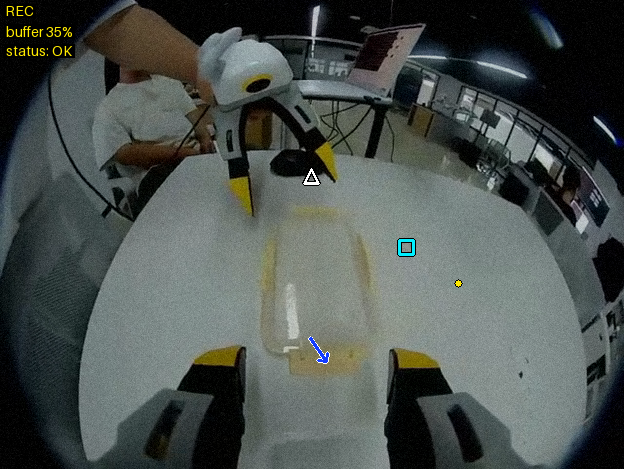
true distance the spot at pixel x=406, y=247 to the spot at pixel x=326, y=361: 7.2 inches
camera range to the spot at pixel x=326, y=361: 6.3 inches
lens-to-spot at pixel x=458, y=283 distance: 9.1 inches
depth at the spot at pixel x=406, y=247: 10.4 inches
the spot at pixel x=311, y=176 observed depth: 13.9 inches
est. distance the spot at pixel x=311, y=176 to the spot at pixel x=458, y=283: 11.7 inches
